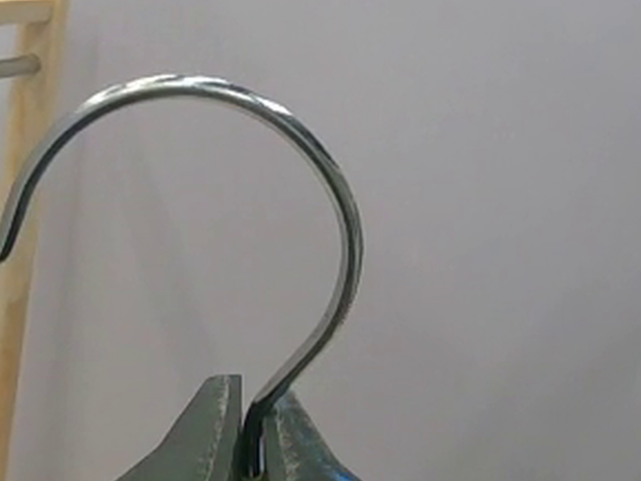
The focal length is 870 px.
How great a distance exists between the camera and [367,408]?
1.884 feet

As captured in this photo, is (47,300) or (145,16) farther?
(47,300)

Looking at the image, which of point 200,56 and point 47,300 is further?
point 47,300

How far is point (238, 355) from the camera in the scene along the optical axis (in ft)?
1.885

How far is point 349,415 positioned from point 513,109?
22.1 centimetres

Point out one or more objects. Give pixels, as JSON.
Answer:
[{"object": "metal hook", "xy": [233, 91]}]

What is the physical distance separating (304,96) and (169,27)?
9.0 cm

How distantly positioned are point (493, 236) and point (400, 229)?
5.6cm

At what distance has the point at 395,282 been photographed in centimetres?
54.7

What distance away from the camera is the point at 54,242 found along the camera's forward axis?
571 mm

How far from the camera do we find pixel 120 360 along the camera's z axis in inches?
23.17

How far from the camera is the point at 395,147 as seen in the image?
0.523 meters

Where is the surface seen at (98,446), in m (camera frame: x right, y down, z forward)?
(-0.160, 0.149, 0.612)

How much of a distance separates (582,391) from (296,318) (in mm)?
186

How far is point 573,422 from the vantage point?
0.560 meters

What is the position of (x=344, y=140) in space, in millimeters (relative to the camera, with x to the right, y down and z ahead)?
(14, -59, 525)

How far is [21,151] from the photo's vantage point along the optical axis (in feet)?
1.624
